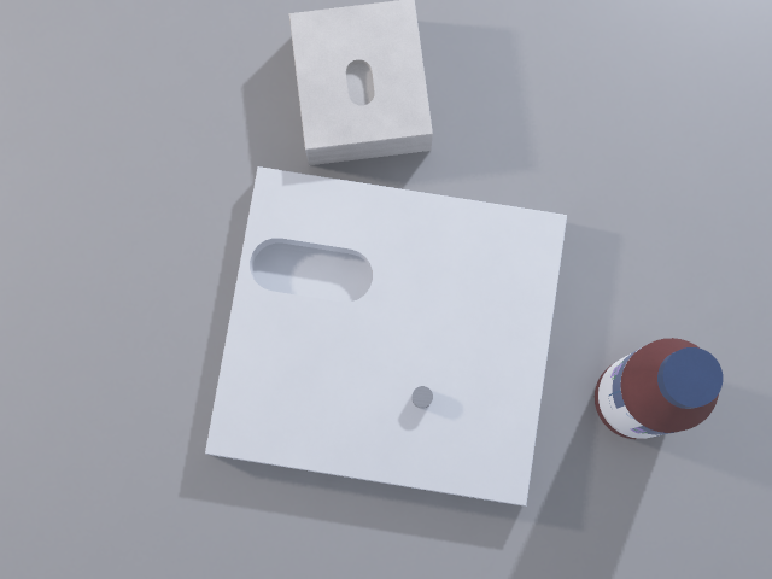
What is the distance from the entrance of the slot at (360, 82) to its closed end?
0.007 m
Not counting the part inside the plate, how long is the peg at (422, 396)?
0.010 m
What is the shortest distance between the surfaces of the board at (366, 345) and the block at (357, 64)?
0.010 m
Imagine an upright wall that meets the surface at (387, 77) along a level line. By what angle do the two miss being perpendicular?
0°
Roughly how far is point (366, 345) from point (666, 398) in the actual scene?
0.197 m
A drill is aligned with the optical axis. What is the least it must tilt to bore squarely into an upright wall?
81°
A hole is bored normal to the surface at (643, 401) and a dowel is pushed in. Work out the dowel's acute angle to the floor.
23°
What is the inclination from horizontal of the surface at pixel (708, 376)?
0°
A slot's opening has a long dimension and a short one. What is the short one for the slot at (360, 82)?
0.016 m
